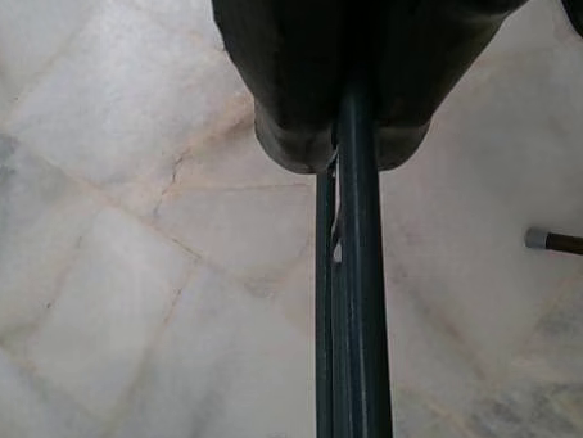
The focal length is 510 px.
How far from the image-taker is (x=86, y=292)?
682 millimetres

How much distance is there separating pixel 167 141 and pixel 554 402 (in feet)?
1.92

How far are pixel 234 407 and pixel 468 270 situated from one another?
0.34 metres

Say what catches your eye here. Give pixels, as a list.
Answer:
- hanger (352, 337)

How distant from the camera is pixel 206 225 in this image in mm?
656

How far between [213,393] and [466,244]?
0.37 metres

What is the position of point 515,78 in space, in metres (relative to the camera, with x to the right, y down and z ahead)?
(0.271, -0.170, 0.597)

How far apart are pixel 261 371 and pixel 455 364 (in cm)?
24.5

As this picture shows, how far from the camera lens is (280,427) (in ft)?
2.18

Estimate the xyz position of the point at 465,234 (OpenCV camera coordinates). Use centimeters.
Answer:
(21.4, 1.9, 61.9)

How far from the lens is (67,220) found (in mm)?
676

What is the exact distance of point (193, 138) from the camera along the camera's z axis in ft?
2.13

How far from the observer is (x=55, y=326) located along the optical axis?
2.269ft

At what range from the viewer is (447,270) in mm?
625

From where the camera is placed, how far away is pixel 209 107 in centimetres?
64.2
